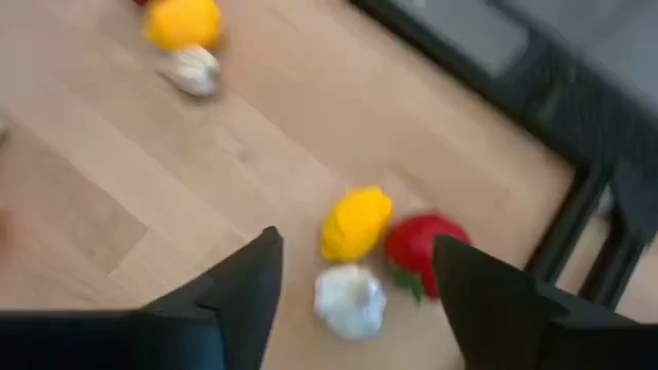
From where the camera is, is the point at 183,288 the more distant one compared to the point at 70,114? Yes or no?
no
From where the camera is, is the point at 424,141 the more distant one compared to the garlic bulb @ 350,299? Yes or no?
yes
From where the camera is, is the point at 614,145 the more distant one compared to the point at 487,259? Yes or no?
yes
In this picture, how far from the camera is the point at 384,183 (inches)? A rough figure will do. Digits only.
12
What depth would a depth sensor at the camera report for the point at 368,82 (inches)? A rough figure will do. Digits only.
13
Estimate the real-world distance between the garlic bulb @ 350,299 and the point at 368,82. I need it in inches. A rough figure will do. Digits only.
8
Any idea how far the point at 70,114 is from the point at 384,183 (inches)? A rough figure will do. Digits only.
11
Not the pixel distance, the real one: how far is the point at 424,141 from the point at 487,259 (inches)? A rough figure will do. Digits only.
10
